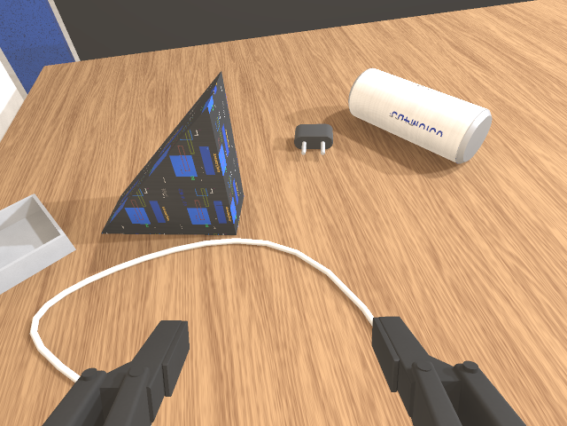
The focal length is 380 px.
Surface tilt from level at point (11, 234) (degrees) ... 0°
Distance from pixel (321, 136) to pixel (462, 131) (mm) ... 129 millimeters
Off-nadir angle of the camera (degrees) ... 44°
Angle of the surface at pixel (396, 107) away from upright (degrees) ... 30°
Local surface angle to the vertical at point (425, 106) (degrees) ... 53°
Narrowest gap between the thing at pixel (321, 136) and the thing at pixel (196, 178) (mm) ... 74 millimeters
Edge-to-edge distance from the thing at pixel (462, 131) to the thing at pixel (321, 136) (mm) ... 33 millimeters
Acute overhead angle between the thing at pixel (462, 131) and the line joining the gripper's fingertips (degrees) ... 48°
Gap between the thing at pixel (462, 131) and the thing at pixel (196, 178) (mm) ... 155 millimeters
